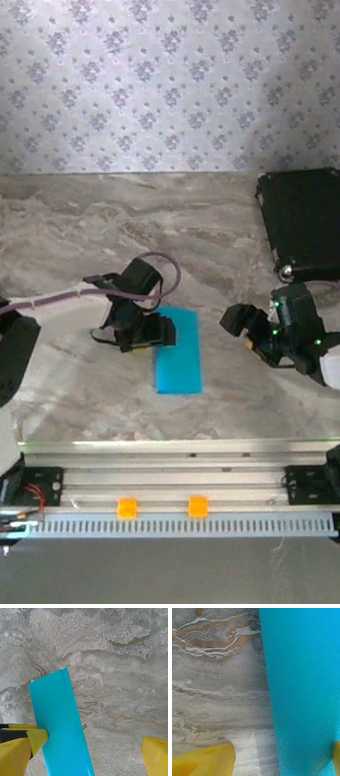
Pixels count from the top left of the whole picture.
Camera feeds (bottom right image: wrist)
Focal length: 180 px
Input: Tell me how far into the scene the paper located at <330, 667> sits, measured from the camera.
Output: around 7.8 centimetres
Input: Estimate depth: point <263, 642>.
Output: around 7.8 centimetres
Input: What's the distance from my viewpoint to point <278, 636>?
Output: around 7.2 centimetres
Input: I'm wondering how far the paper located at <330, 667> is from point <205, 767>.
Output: around 6.7 centimetres
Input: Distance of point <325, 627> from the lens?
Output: around 7.0 centimetres
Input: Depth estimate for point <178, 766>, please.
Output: around 7.6 centimetres
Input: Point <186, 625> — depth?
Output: around 6.9 centimetres
